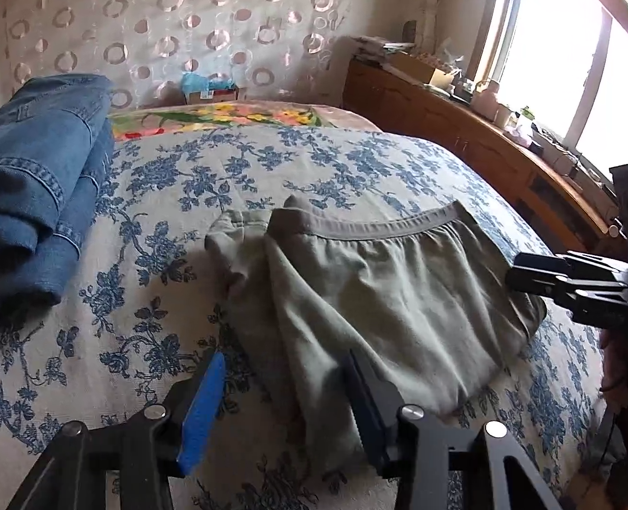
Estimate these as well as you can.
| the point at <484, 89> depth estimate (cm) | 126.3 |
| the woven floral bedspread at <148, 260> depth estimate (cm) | 15.7 |
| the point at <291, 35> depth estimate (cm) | 148.5 |
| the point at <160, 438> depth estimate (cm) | 5.9 |
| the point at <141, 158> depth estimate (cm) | 24.1 |
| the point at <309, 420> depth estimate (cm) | 9.9 |
